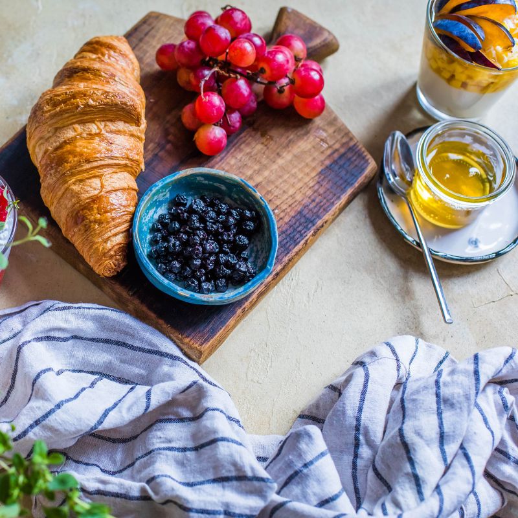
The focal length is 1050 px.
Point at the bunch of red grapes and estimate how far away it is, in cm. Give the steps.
Location: (236, 74)
Edge pixels: (160, 67), (323, 84)
Apparent size = √((323 − 160)² + (84 − 67)²) = 164 px
Actual size ≈ 11.4 cm
Depth = focal length × actual size ÷ apparent size = 1050 × 11.4 ÷ 164 = 73.0 cm
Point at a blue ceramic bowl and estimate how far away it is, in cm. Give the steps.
Location: (191, 190)
Edge pixels: (137, 206), (276, 251)
Apparent size = √((276 − 137)² + (251 − 206)²) = 146 px
Actual size ≈ 9.6 cm
Depth = focal length × actual size ÷ apparent size = 1050 × 9.6 ÷ 146 = 69.0 cm
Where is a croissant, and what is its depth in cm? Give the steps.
Location: (92, 150)
Edge pixels: (92, 38), (92, 269)
Apparent size = 269 − 38 = 231 px
Actual size ≈ 15.0 cm
Depth = focal length × actual size ÷ apparent size = 1050 × 15.0 ÷ 231 = 68.2 cm
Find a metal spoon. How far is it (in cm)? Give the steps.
Location: (401, 186)
Edge pixels: (390, 135), (448, 322)
Apparent size = √((448 − 390)² + (322 − 135)²) = 196 px
Actual size ≈ 13.8 cm
Depth = focal length × actual size ÷ apparent size = 1050 × 13.8 ÷ 196 = 73.9 cm
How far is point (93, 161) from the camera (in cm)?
67.4
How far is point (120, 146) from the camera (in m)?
0.683
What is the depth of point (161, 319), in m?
0.679
